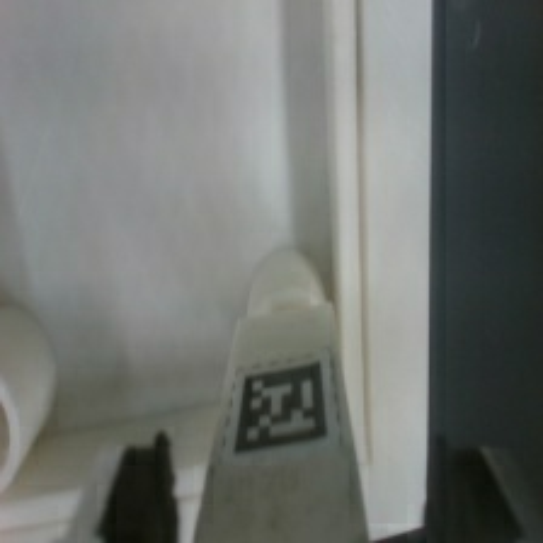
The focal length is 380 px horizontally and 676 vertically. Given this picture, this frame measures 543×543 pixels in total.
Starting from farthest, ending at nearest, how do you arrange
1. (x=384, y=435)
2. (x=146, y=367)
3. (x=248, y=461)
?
(x=146, y=367), (x=384, y=435), (x=248, y=461)

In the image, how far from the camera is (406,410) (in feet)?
0.447

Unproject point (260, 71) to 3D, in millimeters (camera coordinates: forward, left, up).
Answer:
(139, 5, 40)

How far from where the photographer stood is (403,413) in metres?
0.136

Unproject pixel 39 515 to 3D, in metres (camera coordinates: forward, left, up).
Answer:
(0.140, 0.086, -0.051)

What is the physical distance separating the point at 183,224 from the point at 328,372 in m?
0.076

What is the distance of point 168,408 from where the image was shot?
0.161m

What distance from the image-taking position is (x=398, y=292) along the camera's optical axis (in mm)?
128

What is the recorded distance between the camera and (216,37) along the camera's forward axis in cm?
13.7

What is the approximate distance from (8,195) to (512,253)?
198 mm

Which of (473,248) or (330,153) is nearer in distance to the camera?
(330,153)

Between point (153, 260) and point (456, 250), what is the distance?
0.121 metres

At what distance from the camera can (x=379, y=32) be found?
4.41 inches

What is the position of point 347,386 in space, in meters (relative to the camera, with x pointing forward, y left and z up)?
(0.135, -0.025, -0.024)

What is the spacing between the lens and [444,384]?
0.547 ft

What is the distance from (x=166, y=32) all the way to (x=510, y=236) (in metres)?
0.140

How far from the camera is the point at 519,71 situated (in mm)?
142

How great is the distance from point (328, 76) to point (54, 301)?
0.384 feet

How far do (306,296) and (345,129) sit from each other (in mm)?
33

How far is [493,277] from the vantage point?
0.158m

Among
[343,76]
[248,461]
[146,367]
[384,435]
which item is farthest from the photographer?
[146,367]

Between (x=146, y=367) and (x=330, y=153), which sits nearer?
(x=330, y=153)
